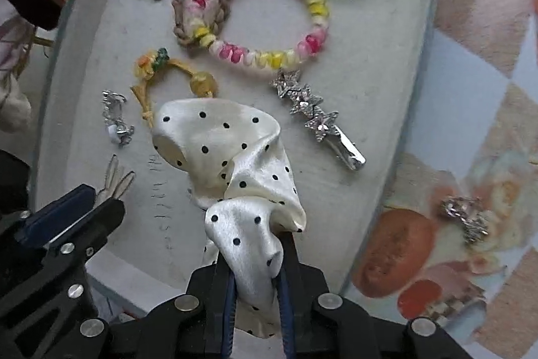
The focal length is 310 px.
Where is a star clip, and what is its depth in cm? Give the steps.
Pixel: (315, 118)
Opposite edges: (278, 74), (363, 165)
Size in pixels = √((363 − 278)² + (165 − 74)²) = 125 px
Physical size ≈ 6.1 cm
Depth = focal length × physical size ÷ size in pixels = 310 × 6.1 ÷ 125 = 15.1 cm
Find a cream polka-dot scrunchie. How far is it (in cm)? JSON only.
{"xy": [232, 164], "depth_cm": 12.0}
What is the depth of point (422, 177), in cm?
14.0
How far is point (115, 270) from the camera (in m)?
0.192
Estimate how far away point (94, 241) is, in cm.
14.2
